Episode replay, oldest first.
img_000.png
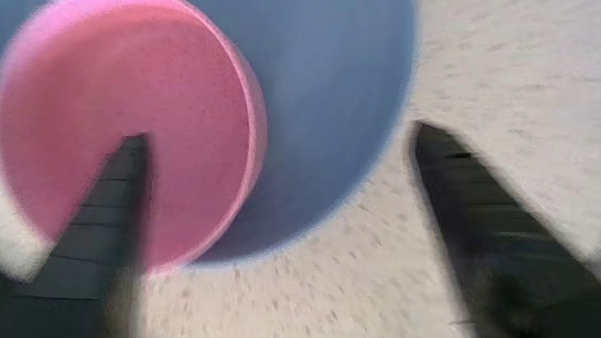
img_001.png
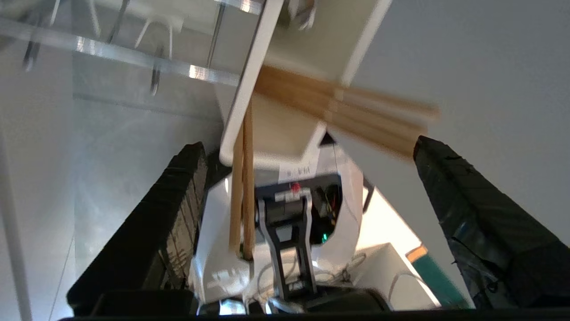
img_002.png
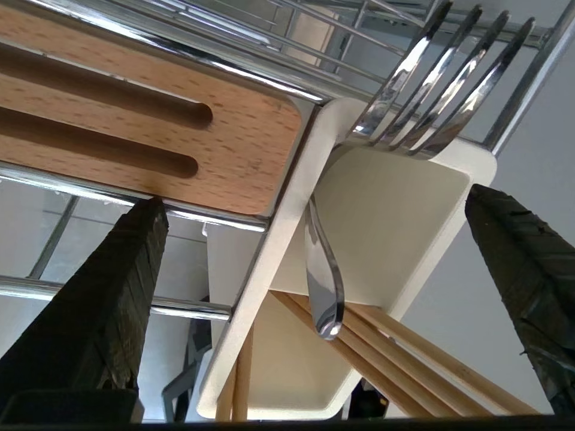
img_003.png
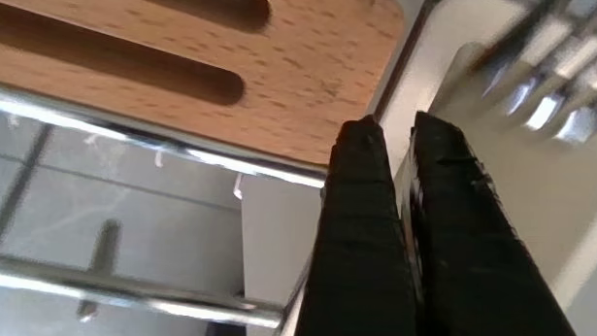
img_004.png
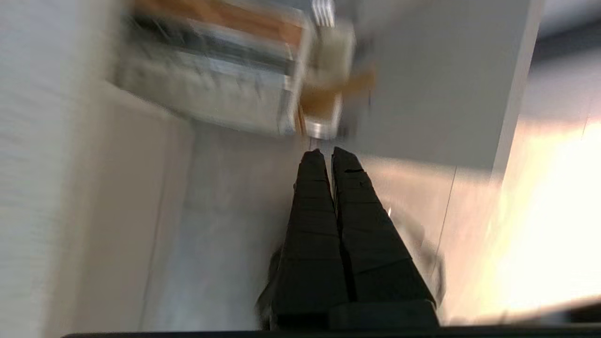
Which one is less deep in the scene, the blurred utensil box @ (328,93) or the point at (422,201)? blurred utensil box @ (328,93)
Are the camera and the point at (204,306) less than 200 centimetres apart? Yes
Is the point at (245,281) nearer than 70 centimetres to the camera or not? No
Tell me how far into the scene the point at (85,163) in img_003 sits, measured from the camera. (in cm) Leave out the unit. 76.4
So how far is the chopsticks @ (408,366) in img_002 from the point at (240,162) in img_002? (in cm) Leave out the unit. 11.0
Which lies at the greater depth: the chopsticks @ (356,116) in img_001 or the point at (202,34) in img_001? point at (202,34) in img_001
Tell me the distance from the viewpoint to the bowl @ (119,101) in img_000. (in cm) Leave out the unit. 22.5
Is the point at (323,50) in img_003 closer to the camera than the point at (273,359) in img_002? Yes
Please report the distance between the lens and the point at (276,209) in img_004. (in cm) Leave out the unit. 103.7
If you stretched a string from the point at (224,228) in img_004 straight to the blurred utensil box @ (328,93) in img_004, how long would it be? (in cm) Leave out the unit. 67.1
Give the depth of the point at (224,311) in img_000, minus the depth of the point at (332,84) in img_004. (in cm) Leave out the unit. -26.6
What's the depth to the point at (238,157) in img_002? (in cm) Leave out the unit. 13.5
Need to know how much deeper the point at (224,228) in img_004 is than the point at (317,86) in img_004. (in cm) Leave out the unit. 50.6
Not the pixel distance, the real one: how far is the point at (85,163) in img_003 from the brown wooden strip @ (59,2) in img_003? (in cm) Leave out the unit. 66.3
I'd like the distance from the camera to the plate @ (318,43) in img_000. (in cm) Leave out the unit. 22.2
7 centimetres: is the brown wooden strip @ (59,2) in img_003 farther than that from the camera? Yes
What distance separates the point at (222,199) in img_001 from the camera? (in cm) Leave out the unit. 71.1
